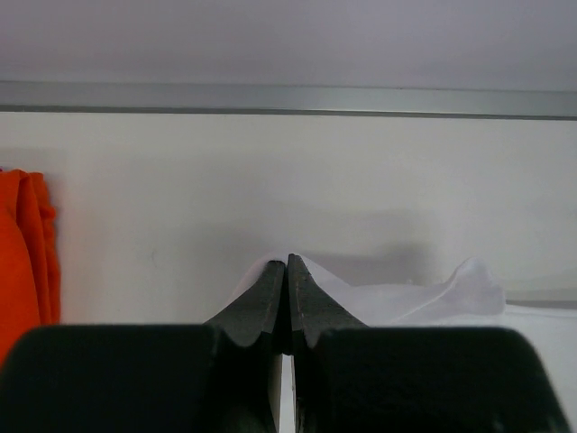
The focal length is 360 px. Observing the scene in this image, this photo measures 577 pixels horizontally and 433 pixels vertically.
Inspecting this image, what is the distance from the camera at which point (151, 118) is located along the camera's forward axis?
280mm

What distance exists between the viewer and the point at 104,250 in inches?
10.41

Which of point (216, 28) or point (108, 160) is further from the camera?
point (108, 160)

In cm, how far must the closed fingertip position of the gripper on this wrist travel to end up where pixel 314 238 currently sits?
11.2

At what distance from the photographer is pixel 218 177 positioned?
270 millimetres

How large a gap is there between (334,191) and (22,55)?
0.25 meters

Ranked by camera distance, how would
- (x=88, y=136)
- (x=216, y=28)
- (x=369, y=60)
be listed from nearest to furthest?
(x=216, y=28) < (x=369, y=60) < (x=88, y=136)

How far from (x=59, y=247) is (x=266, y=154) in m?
0.17

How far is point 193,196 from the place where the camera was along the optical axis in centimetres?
26.8

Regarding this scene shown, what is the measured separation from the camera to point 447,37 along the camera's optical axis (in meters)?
0.22

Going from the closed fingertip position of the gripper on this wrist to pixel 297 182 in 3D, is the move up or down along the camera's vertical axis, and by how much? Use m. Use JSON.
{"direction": "up", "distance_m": 0.047}

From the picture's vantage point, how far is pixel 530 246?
254 mm

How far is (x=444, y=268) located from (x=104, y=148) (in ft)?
0.90

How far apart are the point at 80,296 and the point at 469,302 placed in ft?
0.91

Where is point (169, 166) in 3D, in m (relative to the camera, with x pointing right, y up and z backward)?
(-0.093, 0.043, -0.273)

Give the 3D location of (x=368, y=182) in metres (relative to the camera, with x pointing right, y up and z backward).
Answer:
(0.058, 0.030, -0.265)

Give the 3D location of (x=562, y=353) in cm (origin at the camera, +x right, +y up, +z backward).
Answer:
(18.8, -9.0, -24.2)

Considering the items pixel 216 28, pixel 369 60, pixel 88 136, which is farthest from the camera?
pixel 88 136

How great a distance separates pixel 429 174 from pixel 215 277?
0.18 meters

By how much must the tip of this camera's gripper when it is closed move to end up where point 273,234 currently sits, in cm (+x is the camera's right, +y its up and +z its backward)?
(-1.1, 0.8, -11.2)

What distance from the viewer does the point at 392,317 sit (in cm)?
23.9

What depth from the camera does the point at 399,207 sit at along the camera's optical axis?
0.26 metres

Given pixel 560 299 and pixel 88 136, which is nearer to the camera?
pixel 560 299

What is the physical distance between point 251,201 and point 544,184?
8.66 inches

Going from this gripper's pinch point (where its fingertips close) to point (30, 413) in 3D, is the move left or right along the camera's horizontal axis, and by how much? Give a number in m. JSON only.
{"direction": "left", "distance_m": 0.020}

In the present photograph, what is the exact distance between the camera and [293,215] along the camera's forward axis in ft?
0.86

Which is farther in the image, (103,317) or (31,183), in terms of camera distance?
(103,317)
